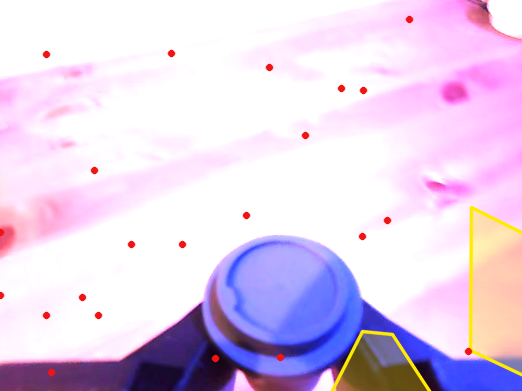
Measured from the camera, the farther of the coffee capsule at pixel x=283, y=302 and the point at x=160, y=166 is the point at x=160, y=166.
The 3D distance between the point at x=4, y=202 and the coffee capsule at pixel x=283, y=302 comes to 27.5 centimeters.
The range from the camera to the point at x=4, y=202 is 28.3 centimeters.
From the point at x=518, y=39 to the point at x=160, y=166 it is 43.8 centimeters.
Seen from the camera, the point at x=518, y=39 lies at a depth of 46.1 centimeters.
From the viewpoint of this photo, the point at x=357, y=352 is 8.4 centimeters away.
